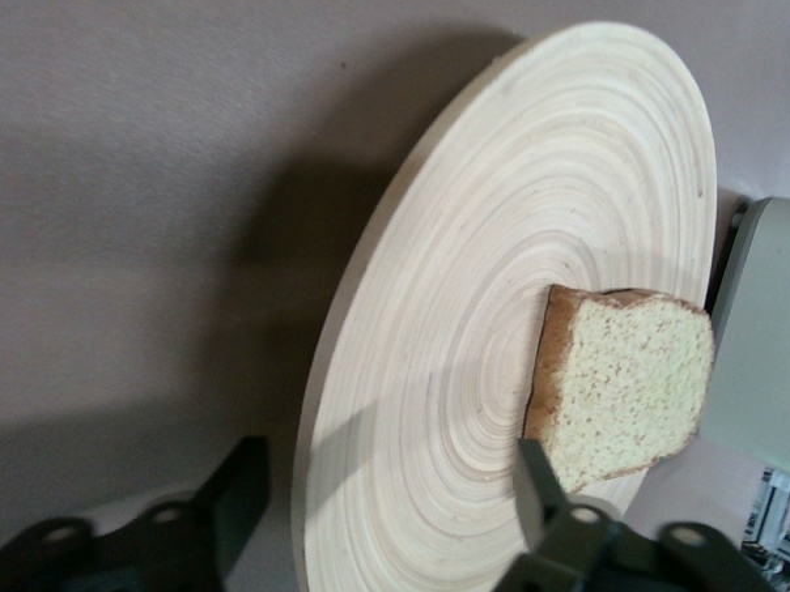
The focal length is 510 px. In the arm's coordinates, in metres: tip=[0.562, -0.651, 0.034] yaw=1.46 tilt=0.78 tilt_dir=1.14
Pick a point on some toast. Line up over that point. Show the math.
Toast: pixel (629, 391)
Spot straight below the gripper: (371, 461)
Gap right in the image ≈ 0.168 m
Gap up in the image ≈ -0.036 m, ignoring height (the point only appears above the landing spot because of the viewpoint)
Image right, in the arm's axes = (cos(yaw), sin(yaw)) = (cos(1.46), sin(1.46)) = (0.111, 0.994)
Image up, in the arm's axes = (-sin(yaw), cos(yaw)) = (-0.994, 0.111)
Move = gap right × image right + gap up × image up = 0.168 × (0.111, 0.994) + (-0.036) × (-0.994, 0.111) = (0.054, 0.163) m
Goal = tip + move = (0.562, -0.651) + (0.054, 0.163) = (0.616, -0.488) m
Distance to move = √(0.054² + 0.163²) = 0.172 m
Already lined up (within 0.02 m)? 0.172 ≥ 0.02, so no
